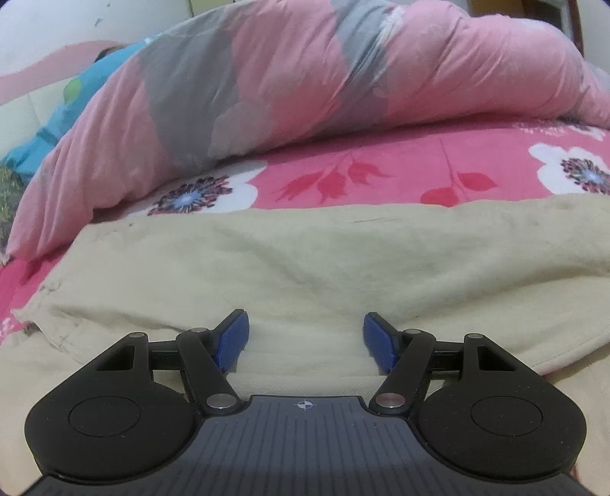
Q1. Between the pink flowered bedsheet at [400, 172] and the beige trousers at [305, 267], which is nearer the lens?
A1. Closer: the beige trousers

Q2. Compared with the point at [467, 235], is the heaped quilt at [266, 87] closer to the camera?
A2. no

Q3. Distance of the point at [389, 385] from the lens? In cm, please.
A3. It's 6.7 centimeters away.

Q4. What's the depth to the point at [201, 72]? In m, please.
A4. 0.293 meters or so.

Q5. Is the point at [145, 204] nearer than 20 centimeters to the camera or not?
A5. no

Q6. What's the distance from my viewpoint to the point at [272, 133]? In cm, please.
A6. The camera is 38.8 centimeters from the point at [272, 133].

